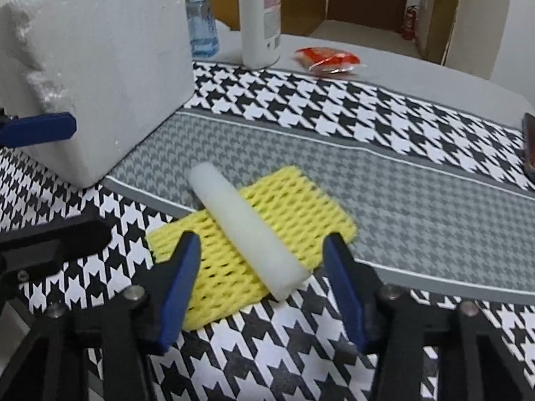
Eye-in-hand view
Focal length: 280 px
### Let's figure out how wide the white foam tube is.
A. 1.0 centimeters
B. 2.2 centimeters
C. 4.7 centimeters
B. 2.2 centimeters

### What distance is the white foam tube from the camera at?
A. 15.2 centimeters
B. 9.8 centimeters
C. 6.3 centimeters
A. 15.2 centimeters

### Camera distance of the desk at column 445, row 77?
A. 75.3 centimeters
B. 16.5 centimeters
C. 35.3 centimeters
C. 35.3 centimeters

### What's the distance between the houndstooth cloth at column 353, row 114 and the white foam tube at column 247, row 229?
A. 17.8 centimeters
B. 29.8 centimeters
A. 17.8 centimeters

